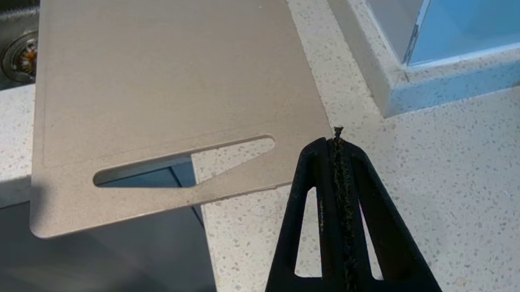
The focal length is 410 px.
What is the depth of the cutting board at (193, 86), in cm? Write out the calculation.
Actual size ≈ 26.4 cm
Edges: (36, 86), (315, 86)
Apparent size = 315 − 36 = 279 px
Depth = focal length × actual size / apparent size = 410 × 26.4 / 279 = 38.8 cm
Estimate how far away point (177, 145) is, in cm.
35.6
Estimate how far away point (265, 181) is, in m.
0.337
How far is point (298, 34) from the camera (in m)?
0.413
